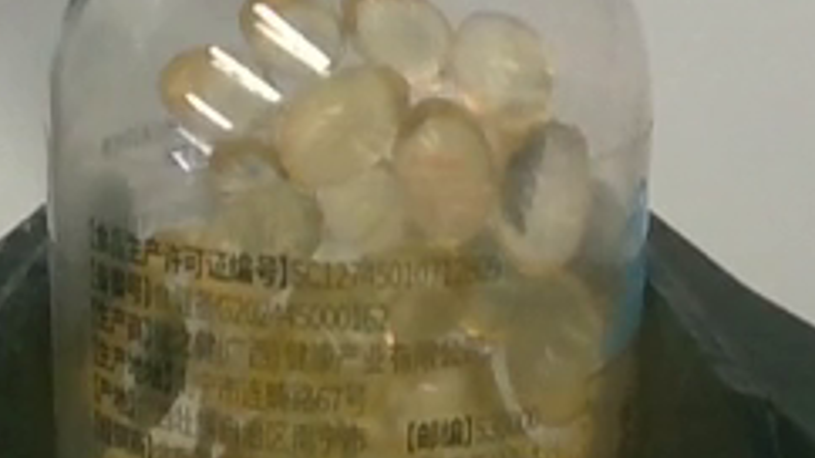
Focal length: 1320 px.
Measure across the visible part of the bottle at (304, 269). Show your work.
Actual size: about 4.6 cm
Opposite edges: (55, 269), (641, 269)
Size in pixels = 641 - 55 = 586 px
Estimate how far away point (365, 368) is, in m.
0.089
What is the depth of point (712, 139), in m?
0.407
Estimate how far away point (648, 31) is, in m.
0.440
